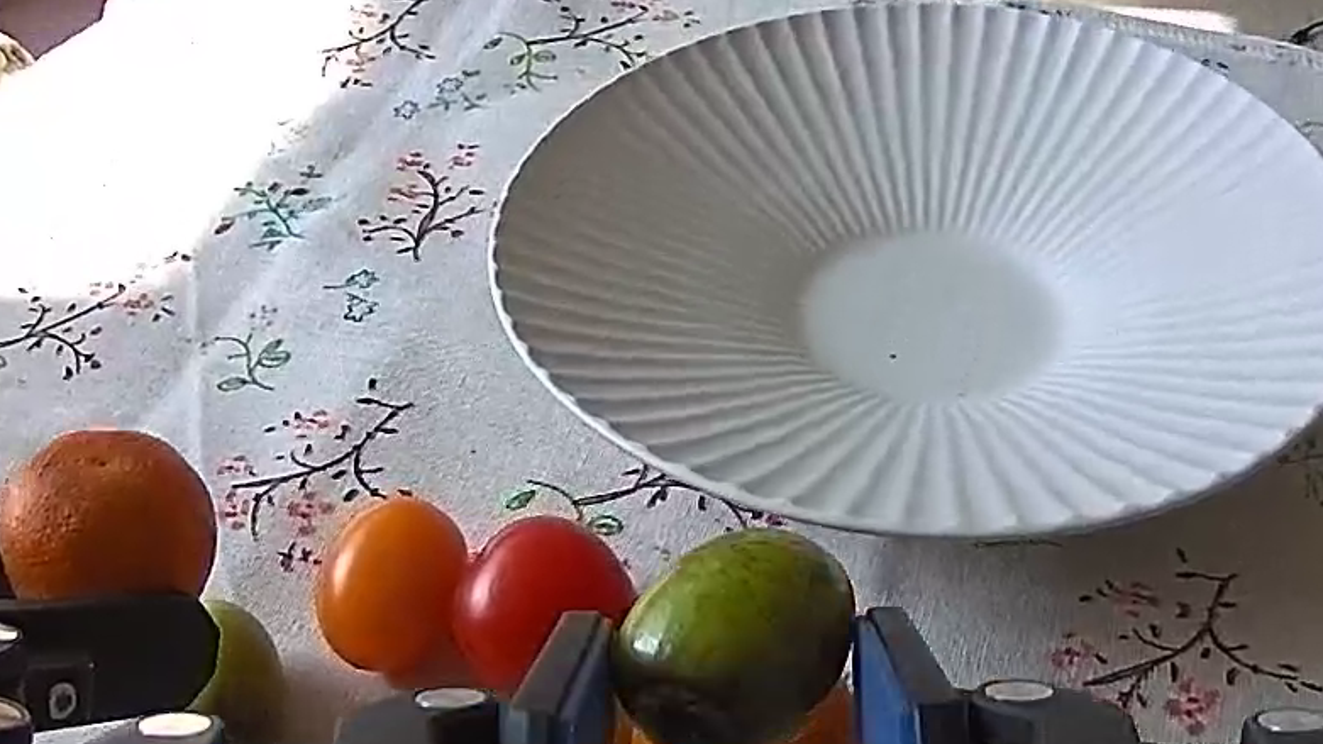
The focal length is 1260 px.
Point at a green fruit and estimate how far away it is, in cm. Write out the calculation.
Pixel: (725, 653)
Opposite edges: (645, 735), (827, 553)
Size in pixels = sqrt((827 - 645)^2 + (735 - 553)^2) = 257 px
True size: about 3.0 cm
Depth = focal length * true size / size in pixels = 1260 * 3.0 / 257 = 14.7 cm
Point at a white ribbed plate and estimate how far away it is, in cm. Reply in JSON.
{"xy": [924, 263], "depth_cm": 33.9}
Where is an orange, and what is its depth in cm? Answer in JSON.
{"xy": [105, 509], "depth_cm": 17.1}
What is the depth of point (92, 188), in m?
0.398
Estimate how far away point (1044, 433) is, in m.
0.268
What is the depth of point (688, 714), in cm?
13.6
